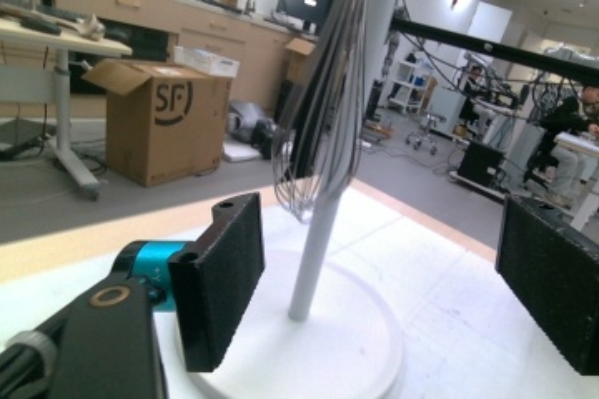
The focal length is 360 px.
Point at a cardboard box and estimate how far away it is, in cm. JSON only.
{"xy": [165, 100], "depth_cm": 161.1}
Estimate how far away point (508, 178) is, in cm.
338.4
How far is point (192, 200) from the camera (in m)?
1.745
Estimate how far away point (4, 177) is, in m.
1.468
